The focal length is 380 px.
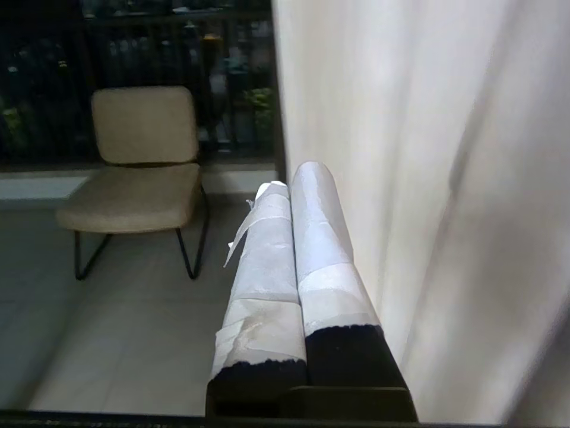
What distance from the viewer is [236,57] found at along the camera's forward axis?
83.87 inches

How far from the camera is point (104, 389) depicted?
4.716 ft

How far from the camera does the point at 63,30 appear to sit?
78.89 inches

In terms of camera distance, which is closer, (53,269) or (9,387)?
(9,387)

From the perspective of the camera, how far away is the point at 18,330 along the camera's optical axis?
65.59 inches

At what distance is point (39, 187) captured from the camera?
2439 mm

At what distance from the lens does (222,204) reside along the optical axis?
249.0cm

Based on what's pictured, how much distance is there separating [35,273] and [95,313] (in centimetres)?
53.2

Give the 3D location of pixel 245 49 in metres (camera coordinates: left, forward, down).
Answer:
(0.222, 2.107, -0.911)

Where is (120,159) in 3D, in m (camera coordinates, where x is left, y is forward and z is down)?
(0.940, 2.116, -0.309)

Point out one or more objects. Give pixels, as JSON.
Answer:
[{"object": "curtains", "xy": [447, 179]}]

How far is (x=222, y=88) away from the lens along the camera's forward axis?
222.8cm

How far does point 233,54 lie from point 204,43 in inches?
6.64

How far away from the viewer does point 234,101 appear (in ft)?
7.47

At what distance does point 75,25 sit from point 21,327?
158.9 cm

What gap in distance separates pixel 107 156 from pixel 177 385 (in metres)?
1.33
